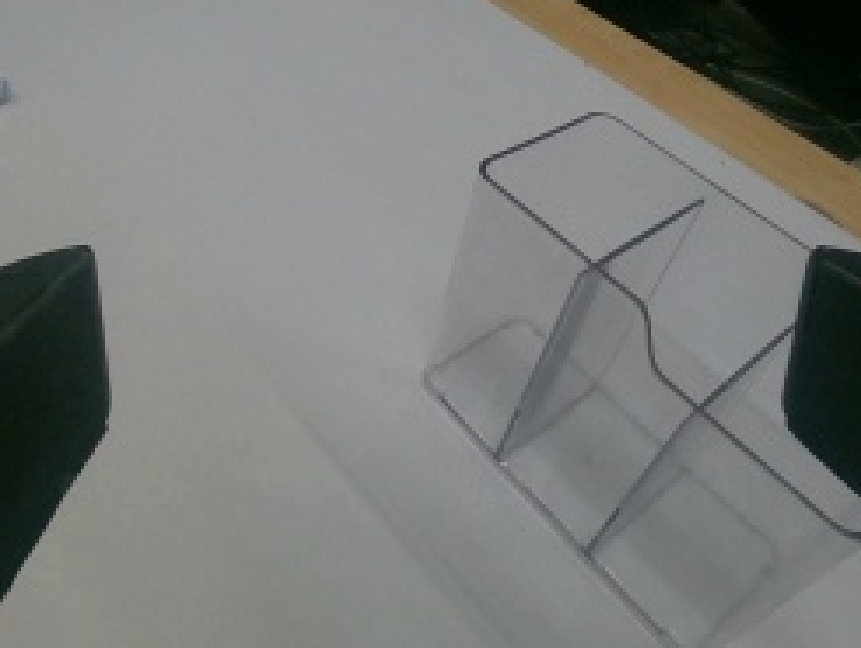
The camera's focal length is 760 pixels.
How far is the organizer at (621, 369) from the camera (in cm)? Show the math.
Physical size: about 12.6 cm
Edge pixels: (479, 169), (839, 560)
Size in pixels = sqrt((839 - 479)^2 + (560 - 169)^2) = 531 px
Distance from the camera = focal length * physical size / size in pixels = 760 * 12.6 / 531 = 18.0 cm
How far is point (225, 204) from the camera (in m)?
0.339
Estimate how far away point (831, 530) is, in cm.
16.6
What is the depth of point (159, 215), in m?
0.329
